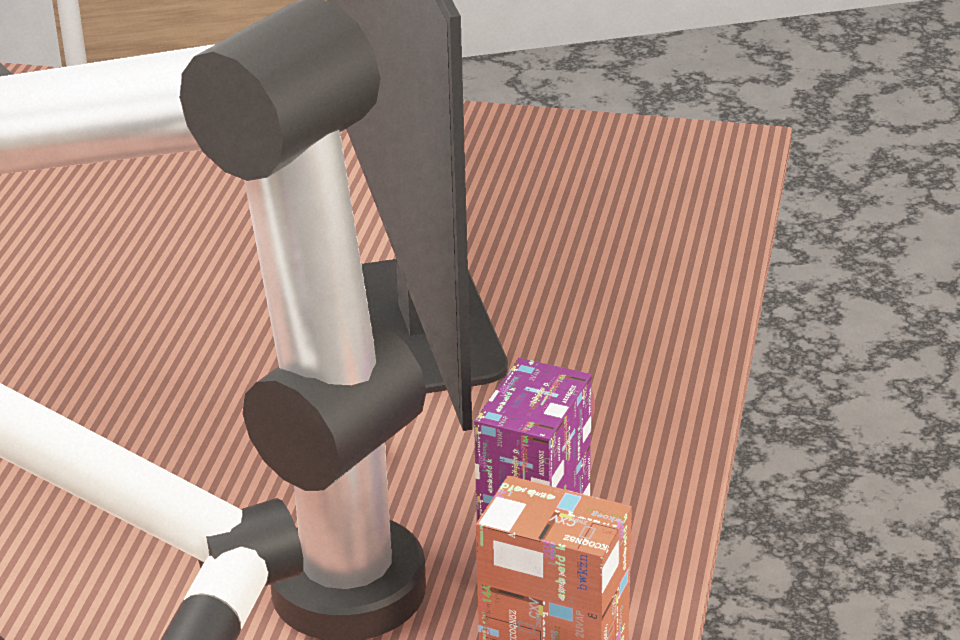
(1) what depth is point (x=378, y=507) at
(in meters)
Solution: roughly 1.60 m
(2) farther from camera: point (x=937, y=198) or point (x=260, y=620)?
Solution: point (x=937, y=198)
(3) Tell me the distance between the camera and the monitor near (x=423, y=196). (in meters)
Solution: roughly 1.70 m
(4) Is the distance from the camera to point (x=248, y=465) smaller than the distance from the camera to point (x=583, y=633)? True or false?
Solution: false
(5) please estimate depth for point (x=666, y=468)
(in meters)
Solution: roughly 1.80 m
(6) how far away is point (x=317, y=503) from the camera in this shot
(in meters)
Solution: roughly 1.58 m
